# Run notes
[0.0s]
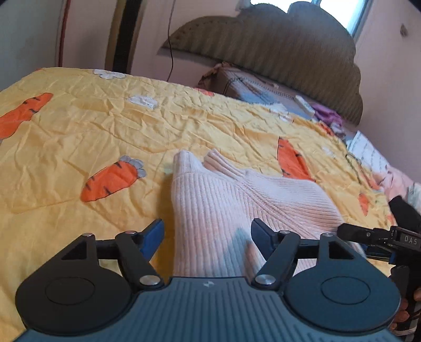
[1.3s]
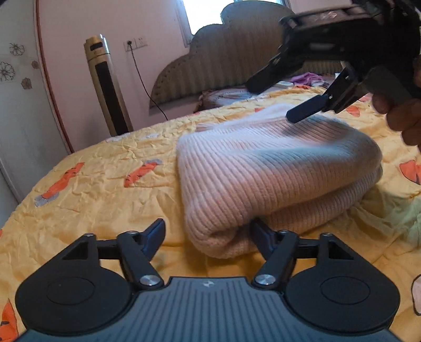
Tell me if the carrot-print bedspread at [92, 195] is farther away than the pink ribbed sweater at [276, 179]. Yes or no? yes
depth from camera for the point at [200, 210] about 12.6 cm
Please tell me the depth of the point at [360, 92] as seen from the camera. about 15.9 cm
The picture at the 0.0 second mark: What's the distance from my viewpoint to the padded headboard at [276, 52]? about 114.9 cm
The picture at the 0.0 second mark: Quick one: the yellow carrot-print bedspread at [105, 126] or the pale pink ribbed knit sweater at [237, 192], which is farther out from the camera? the yellow carrot-print bedspread
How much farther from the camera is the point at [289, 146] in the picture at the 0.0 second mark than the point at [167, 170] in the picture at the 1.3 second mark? 11.4 cm
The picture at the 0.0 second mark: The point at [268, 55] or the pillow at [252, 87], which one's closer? the pillow at [252, 87]
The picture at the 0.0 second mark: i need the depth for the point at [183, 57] about 110.7 cm
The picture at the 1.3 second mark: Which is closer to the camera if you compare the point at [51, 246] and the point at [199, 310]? the point at [199, 310]
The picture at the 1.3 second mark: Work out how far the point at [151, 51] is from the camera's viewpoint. about 120.5 cm
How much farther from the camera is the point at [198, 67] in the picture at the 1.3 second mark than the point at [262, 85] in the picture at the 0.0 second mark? 28.4 cm
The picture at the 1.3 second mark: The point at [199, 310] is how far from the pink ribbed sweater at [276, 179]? about 10.3 cm
